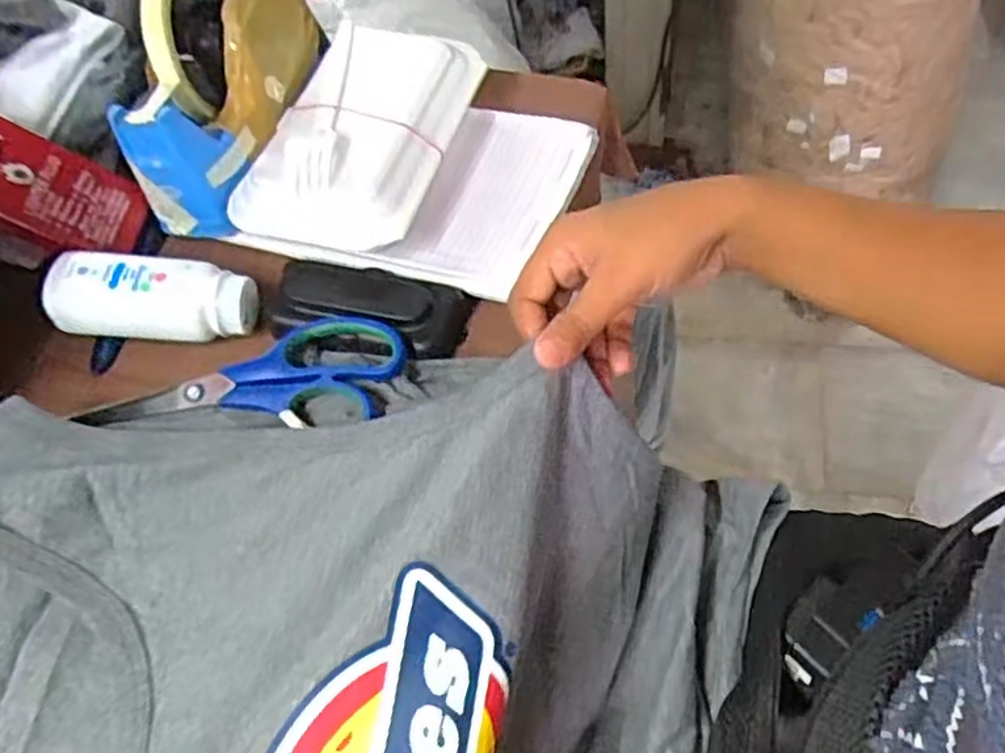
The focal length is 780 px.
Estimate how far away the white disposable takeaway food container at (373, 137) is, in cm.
47.2
